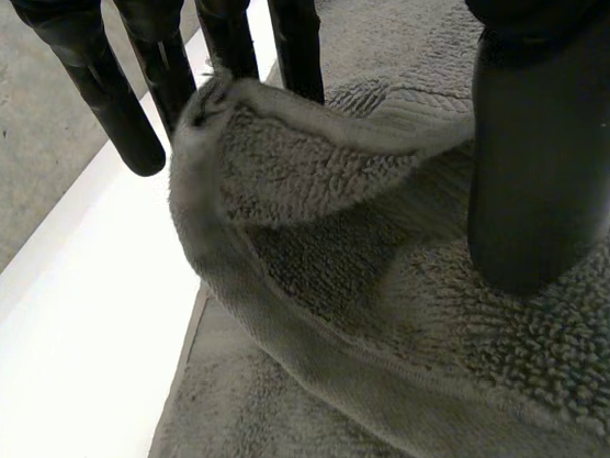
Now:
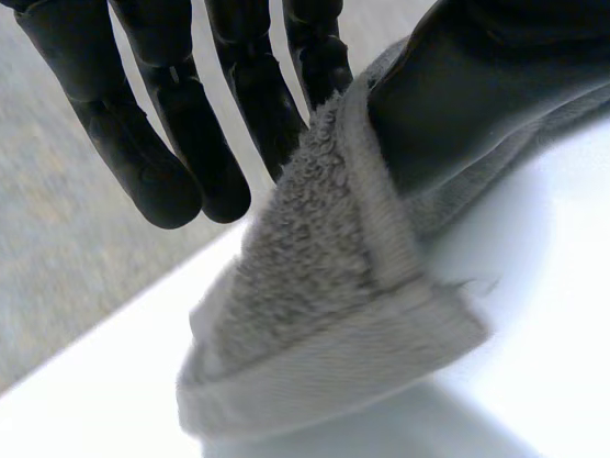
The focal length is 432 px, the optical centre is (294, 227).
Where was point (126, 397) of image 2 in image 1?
[51, 304]
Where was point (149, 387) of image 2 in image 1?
[68, 290]
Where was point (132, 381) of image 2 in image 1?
[52, 293]
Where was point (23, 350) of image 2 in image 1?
out of view
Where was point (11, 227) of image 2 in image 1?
out of view
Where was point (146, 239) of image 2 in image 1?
[21, 178]
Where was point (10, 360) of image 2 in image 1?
out of view
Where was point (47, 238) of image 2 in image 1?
out of view
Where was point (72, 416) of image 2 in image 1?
[10, 337]
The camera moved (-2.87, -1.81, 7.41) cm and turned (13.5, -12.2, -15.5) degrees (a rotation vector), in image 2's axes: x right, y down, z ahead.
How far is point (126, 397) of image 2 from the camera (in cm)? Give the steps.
Match in image 1: (51, 304)
Lens distortion: small
With the camera's turn undone = (51, 304) rotated by (-13.5, 12.2, 15.5) degrees = (127, 347)
Disparity in y = 347 - 397 = -50 px
Pixels from centre = 347 - 227 = 120 px
Depth = (focal length · move down - pixels from centre · move ahead) / disparity = (432 · (-1.81) - 120 · 7.41) / (-50) = (-781.92 - 889.2) / (-50) = -1671.12 / (-50) = 33.4 cm
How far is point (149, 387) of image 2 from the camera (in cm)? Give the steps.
Match in image 1: (68, 290)
Lens distortion: small
With the camera's turn undone = (68, 290) rotated by (-13.5, 12.2, 15.5) degrees = (146, 338)
Disparity in y = 338 - 387 = -49 px
Pixels from centre = 338 - 227 = 111 px
Depth = (focal length · move down - pixels from centre · move ahead) / disparity = (432 · (-1.81) - 111 · 7.41) / (-49) = (-781.92 - 822.51) / (-49) = -1604.43 / (-49) = 32.7 cm
